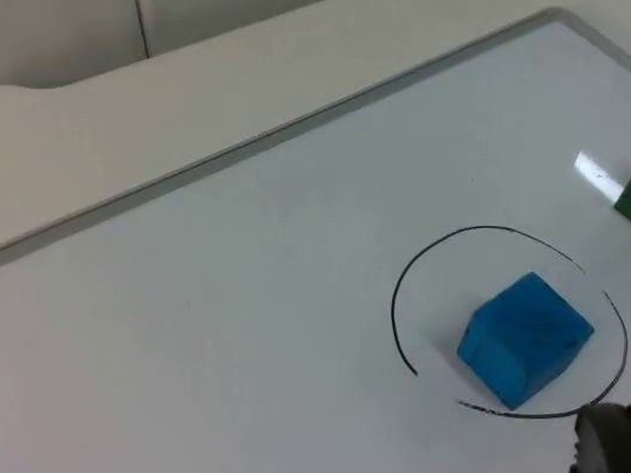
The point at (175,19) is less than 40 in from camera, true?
Yes
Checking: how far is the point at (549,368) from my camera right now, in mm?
Around 392 mm.
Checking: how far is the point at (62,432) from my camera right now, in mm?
The depth is 404 mm.
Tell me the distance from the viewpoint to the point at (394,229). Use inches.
Somewhere near 19.7 in.
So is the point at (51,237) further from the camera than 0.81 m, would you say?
No
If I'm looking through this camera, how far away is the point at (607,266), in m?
The depth is 0.488 m.
